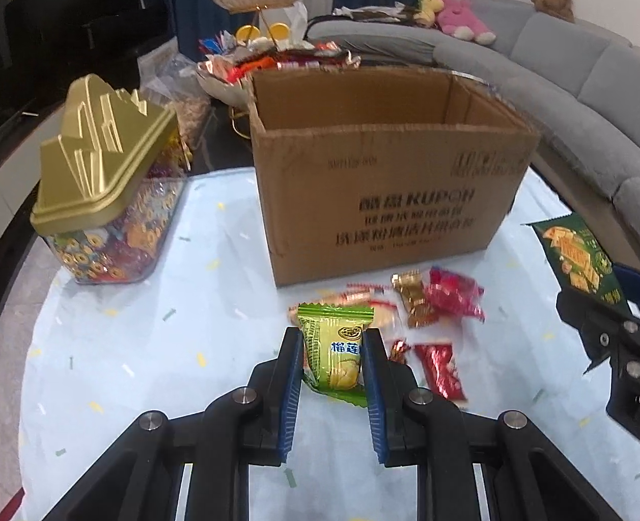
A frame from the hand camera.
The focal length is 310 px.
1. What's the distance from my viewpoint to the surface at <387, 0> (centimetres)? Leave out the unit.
185.3
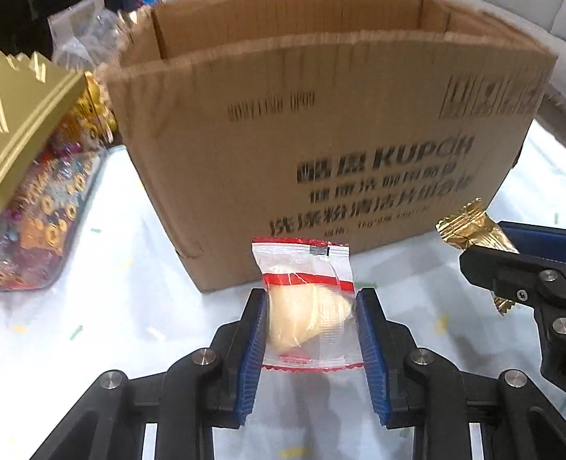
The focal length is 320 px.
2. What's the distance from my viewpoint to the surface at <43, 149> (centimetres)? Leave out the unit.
20.3
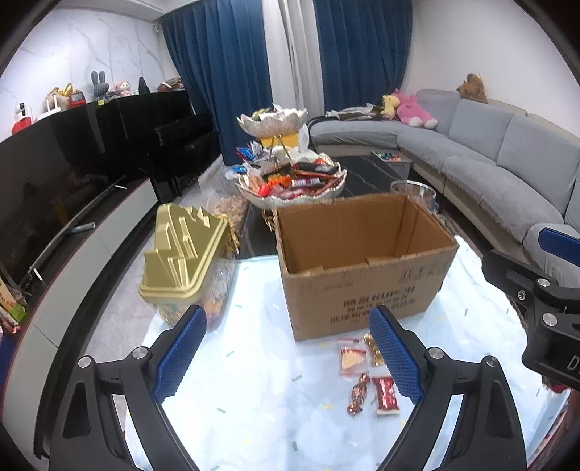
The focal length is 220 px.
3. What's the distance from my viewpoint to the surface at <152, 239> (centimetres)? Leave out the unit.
139.2
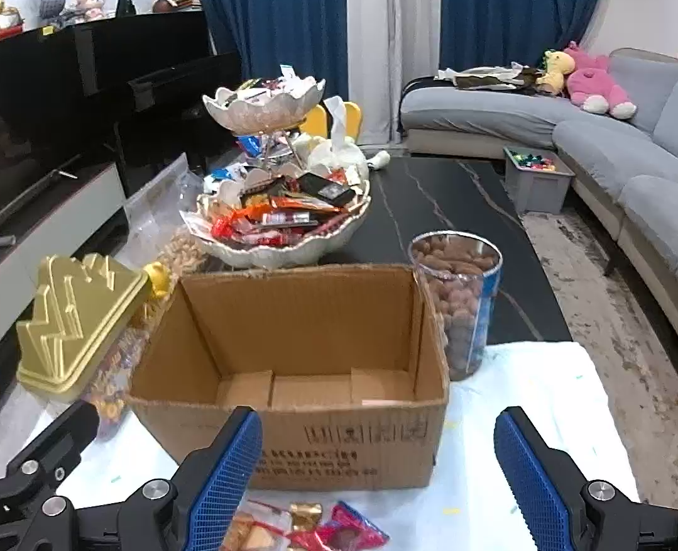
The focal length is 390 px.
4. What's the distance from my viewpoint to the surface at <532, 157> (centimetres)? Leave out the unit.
159.8
